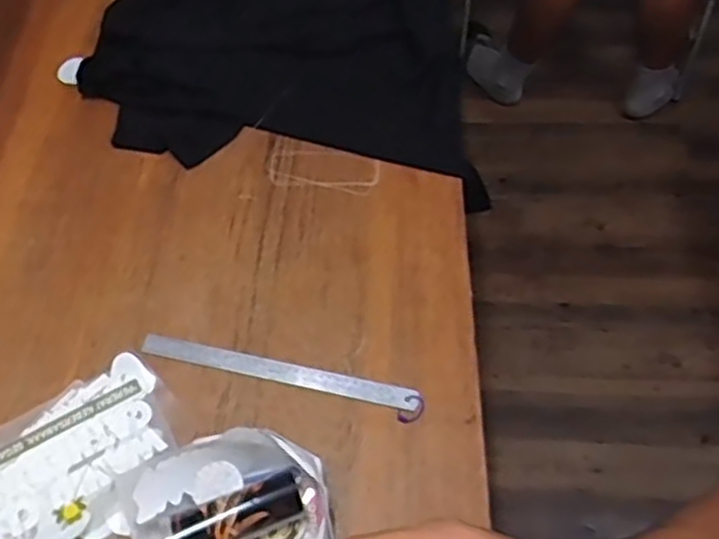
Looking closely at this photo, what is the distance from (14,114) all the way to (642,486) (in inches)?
55.96

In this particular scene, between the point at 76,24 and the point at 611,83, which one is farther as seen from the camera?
the point at 611,83

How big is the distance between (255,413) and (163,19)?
66.4 cm

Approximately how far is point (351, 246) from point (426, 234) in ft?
0.325

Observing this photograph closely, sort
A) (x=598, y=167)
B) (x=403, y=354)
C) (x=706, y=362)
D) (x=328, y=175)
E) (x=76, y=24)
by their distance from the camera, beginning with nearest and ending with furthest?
(x=403, y=354) < (x=328, y=175) < (x=76, y=24) < (x=706, y=362) < (x=598, y=167)

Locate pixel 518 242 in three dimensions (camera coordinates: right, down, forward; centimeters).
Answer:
(39.7, -7.0, 194.1)

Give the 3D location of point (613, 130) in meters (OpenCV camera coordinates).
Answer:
(0.708, -0.392, 2.182)

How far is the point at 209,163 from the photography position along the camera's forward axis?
105.6cm

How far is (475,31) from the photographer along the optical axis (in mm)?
2241

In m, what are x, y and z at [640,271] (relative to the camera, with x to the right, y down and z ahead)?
(0.697, 0.005, 1.951)

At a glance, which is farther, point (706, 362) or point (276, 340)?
point (706, 362)

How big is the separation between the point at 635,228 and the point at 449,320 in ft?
4.116

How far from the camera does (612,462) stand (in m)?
1.680

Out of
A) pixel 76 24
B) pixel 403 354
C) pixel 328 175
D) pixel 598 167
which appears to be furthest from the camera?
pixel 598 167

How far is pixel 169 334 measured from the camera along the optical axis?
36.18 inches

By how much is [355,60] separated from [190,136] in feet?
0.875

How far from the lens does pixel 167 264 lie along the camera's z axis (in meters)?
0.970

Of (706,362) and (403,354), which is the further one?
(706,362)

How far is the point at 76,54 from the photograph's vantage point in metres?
1.162

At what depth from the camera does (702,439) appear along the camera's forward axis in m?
1.727

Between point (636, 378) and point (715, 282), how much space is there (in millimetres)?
347

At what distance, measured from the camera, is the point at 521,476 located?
5.369 feet

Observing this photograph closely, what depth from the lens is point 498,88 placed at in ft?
7.135
